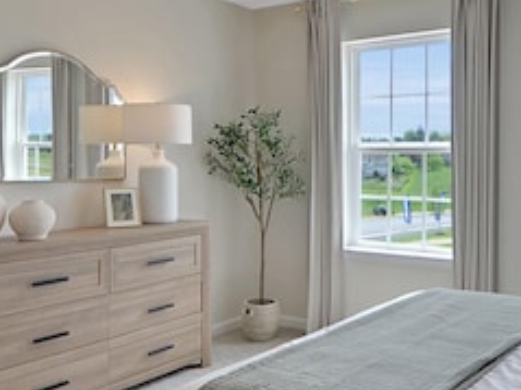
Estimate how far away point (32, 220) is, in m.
3.088
